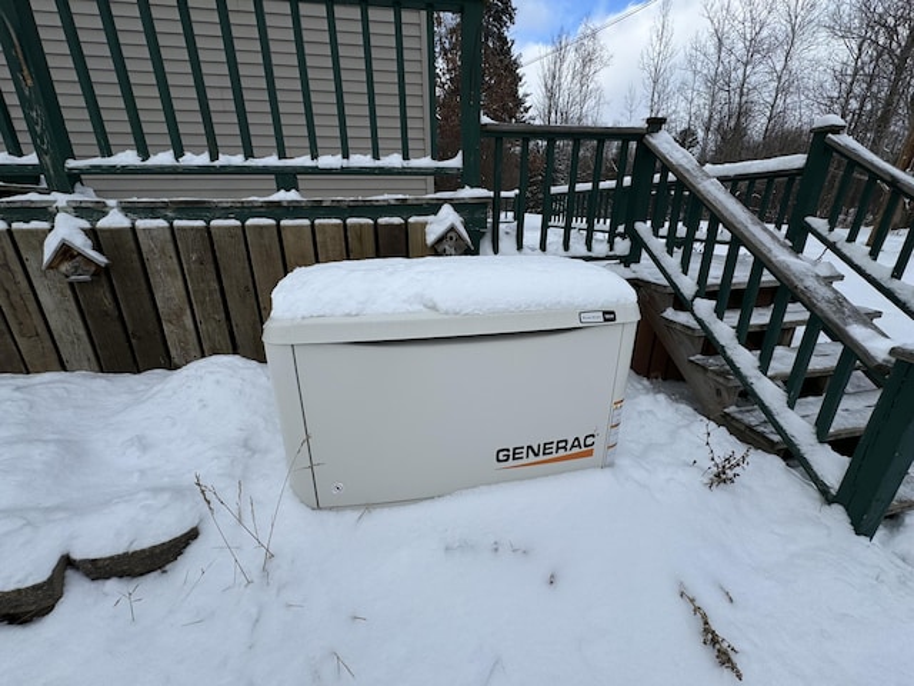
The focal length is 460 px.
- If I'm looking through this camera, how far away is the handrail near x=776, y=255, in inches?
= 67.2
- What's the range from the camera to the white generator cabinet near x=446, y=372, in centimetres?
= 137.1
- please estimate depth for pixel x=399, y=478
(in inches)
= 57.6
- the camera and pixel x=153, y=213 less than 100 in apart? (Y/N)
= Y.
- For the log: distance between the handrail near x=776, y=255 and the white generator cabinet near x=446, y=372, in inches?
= 52.1
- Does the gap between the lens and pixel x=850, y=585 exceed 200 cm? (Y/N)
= N.
